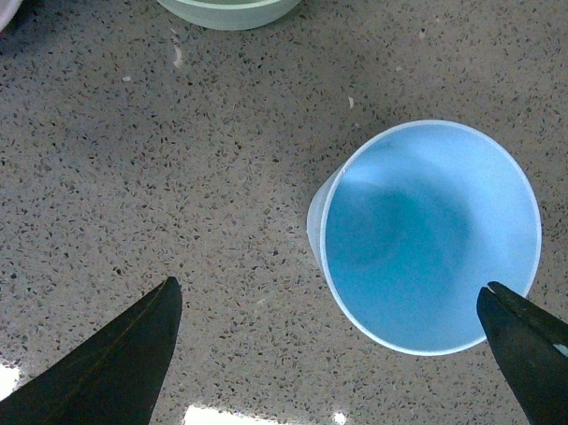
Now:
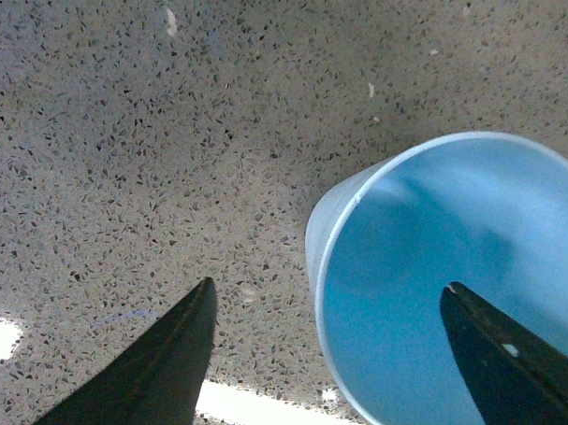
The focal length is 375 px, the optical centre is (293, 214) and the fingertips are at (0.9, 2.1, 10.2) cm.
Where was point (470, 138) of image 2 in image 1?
[417, 129]
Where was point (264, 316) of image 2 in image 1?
[277, 295]
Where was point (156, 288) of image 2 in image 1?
[185, 276]
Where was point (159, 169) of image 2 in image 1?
[183, 177]
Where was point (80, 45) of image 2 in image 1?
[114, 82]
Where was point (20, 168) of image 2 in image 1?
[69, 184]
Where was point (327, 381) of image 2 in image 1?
[334, 349]
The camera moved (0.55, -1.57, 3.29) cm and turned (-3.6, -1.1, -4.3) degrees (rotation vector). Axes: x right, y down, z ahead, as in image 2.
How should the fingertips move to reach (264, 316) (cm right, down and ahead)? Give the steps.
In image 1: (277, 295)
Lens distortion: small
Without the rotation = (277, 295) rotated by (3.6, 1.1, 4.3) degrees = (279, 269)
Parallax in y = 269 − 316 = -47 px
Pixels from centre = 269 − 214 = 55 px
Depth = (focal length × move down − pixels from centre × move ahead) / parallax = (375 × (-1.57) − 55 × 3.29) / (-47) = (-588.75 − 180.95) / (-47) = -769.7 / (-47) = 16.4 cm
Right of the camera = (x − centre x) × depth / focal length = (264 − 293) × 16.4 / 375 = -1.3 cm
Down from the camera = (y − centre y) × depth / focal length = (316 − 214) × 16.4 / 375 = 4.5 cm
From the fingertips = (right, down, depth) − fingertips = (-1.3, 4.5, 16.4) − (0.9, 2.1, 10.2) = (-2.2, 2.4, 6.2) cm
Is that point where the fingertips would close? no
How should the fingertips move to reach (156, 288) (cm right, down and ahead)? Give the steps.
In image 1: (185, 276)
Lens distortion: small
Without the rotation = (185, 276) rotated by (3.6, 1.1, 4.3) degrees = (190, 244)
Parallax in y = 244 − 288 = -44 px
Pixels from centre = 244 − 214 = 30 px
Depth = (focal length × move down − pixels from centre × move ahead) / parallax = (375 × (-1.57) − 30 × 3.29) / (-44) = (-588.75 − 98.7) / (-44) = -687.45 / (-44) = 15.6 cm
Right of the camera = (x − centre x) × depth / focal length = (156 − 293) × 15.6 / 375 = -5.7 cm
Down from the camera = (y − centre y) × depth / focal length = (288 − 214) × 15.6 / 375 = 3.1 cm
From the fingertips = (right, down, depth) − fingertips = (-5.7, 3.1, 15.6) − (0.9, 2.1, 10.2) = (-6.6, 1.0, 5.4) cm
Is that point where the fingertips would close? no
